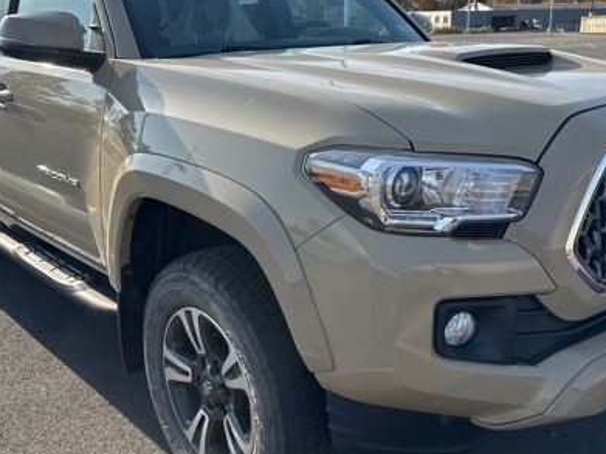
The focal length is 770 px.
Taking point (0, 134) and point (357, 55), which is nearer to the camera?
point (357, 55)

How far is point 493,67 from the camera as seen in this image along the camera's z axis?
8.85 ft

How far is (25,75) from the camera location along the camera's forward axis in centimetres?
340

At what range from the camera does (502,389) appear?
6.51 ft

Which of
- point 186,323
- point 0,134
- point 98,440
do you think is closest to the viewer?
point 186,323

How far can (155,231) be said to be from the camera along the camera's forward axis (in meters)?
2.85

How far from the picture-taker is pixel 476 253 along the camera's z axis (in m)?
1.96

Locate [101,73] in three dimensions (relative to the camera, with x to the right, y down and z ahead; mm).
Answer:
(-765, -582, 2904)

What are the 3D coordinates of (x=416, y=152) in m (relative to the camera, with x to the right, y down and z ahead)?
(0.29, -0.19, 1.99)

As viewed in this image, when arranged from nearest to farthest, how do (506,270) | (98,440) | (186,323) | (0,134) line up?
(506,270)
(186,323)
(98,440)
(0,134)

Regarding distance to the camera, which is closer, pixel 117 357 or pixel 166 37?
pixel 166 37

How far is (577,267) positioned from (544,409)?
1.24 ft

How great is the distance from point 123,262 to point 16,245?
1.29 m

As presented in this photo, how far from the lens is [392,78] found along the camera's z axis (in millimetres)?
2397

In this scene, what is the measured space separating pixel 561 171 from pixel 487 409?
651mm

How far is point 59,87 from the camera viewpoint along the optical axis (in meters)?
3.12

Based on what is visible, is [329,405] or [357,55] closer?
[329,405]

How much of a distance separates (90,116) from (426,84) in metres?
1.33

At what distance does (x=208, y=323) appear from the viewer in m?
2.54

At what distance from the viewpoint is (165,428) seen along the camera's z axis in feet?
9.37

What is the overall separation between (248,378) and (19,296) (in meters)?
2.73

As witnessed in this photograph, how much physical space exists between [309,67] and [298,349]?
101 cm

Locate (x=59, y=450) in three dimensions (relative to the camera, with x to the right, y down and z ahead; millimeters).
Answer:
(-944, 864, 3032)
